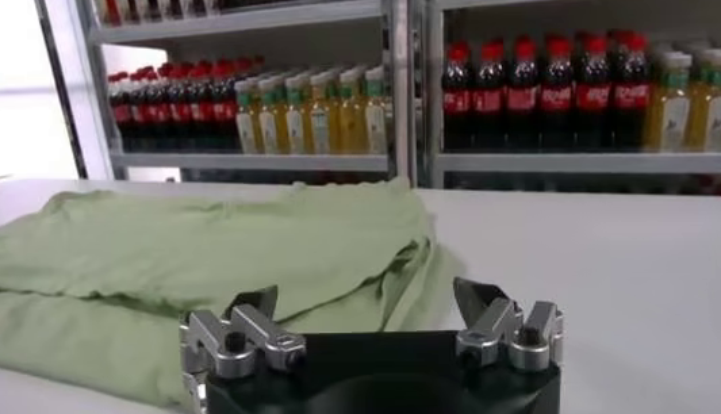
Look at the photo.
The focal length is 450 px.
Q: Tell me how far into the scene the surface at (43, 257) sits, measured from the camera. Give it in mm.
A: Roughly 473mm.
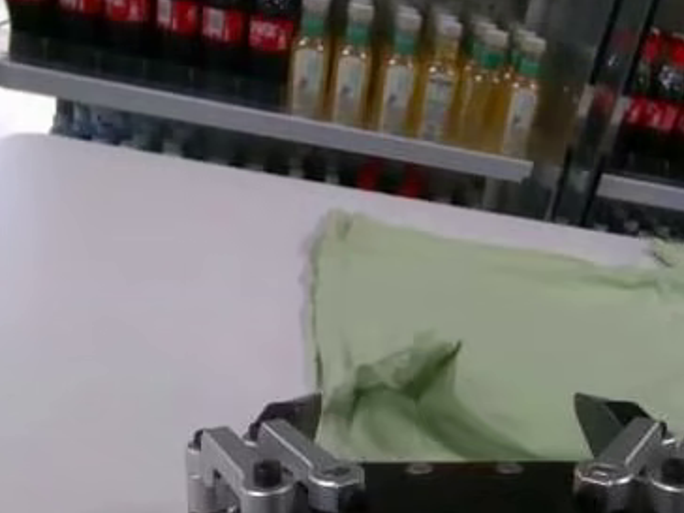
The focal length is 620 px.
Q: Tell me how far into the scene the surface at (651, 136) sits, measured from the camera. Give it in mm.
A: Roughly 1045mm.
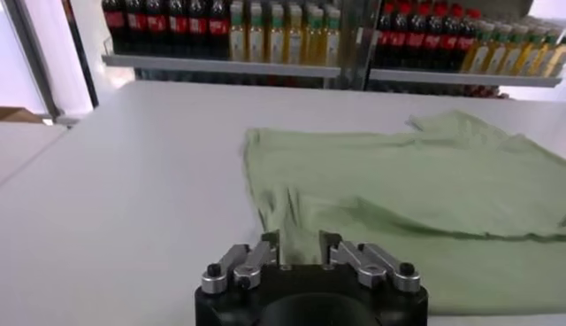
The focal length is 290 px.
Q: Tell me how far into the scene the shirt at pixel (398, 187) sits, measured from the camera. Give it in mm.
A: Roughly 407mm.
